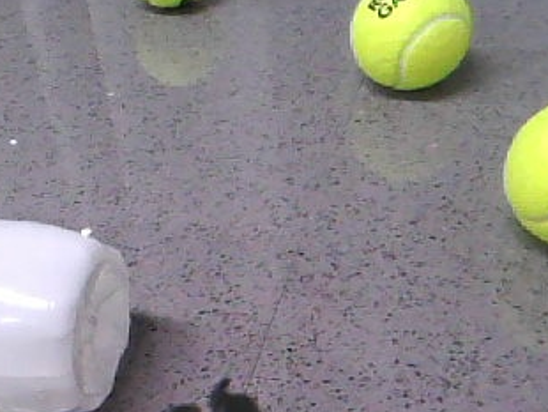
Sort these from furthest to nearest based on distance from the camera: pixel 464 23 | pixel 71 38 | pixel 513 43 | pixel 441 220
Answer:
pixel 71 38, pixel 513 43, pixel 464 23, pixel 441 220

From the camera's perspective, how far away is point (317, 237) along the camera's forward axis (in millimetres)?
406

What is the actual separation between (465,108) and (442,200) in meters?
0.09

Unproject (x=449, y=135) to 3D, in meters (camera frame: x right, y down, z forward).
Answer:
(0.094, -0.038, 0.474)

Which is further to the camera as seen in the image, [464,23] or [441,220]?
[464,23]

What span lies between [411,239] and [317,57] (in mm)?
197

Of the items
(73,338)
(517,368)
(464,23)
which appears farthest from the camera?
(464,23)

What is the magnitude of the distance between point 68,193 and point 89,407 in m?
0.17

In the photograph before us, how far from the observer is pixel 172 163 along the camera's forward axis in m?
0.47

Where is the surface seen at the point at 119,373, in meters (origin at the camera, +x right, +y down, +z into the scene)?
(-0.061, 0.067, 0.339)

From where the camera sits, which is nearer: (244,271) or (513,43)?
(244,271)

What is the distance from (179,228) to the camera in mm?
419

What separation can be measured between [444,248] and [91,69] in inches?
11.26

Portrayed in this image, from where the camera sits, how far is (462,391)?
32.6 cm

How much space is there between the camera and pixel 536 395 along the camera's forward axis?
1.060ft

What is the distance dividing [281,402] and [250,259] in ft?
0.29

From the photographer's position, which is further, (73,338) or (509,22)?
(509,22)

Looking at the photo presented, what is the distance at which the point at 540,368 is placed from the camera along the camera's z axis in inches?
13.13

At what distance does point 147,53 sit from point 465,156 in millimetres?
237

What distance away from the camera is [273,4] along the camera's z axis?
636 millimetres

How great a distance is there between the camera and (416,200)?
1.401 ft

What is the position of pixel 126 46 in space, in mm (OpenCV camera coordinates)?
(-102, -110, 597)

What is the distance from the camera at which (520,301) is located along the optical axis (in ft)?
1.19
